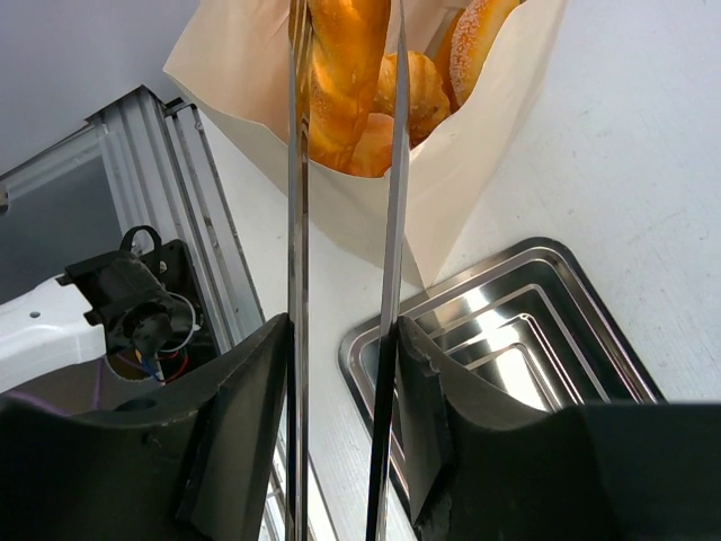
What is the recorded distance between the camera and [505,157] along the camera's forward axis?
1.557ft

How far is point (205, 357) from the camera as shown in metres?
0.500

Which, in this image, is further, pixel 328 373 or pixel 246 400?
pixel 328 373

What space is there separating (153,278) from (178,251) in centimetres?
12.5

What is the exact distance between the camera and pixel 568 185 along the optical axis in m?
0.454

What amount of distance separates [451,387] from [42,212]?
686 millimetres

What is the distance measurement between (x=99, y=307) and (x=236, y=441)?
346mm

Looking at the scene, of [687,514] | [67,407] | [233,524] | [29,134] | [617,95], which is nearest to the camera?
[687,514]

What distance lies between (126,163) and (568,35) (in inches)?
22.12

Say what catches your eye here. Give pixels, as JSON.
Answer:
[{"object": "bag", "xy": [451, 192]}, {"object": "baguette", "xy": [344, 62]}]

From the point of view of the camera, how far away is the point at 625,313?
16.48 inches

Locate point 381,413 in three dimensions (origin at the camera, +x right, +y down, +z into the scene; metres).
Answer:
(0.006, 0.042, 0.136)

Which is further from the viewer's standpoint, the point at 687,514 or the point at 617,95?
the point at 617,95

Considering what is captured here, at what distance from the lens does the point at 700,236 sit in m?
0.418

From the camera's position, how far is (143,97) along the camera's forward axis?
591mm

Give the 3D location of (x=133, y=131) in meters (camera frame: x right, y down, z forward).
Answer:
(-0.306, -0.196, 0.587)

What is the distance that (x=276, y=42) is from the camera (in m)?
0.249

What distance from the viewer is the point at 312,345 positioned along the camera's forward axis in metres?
0.478
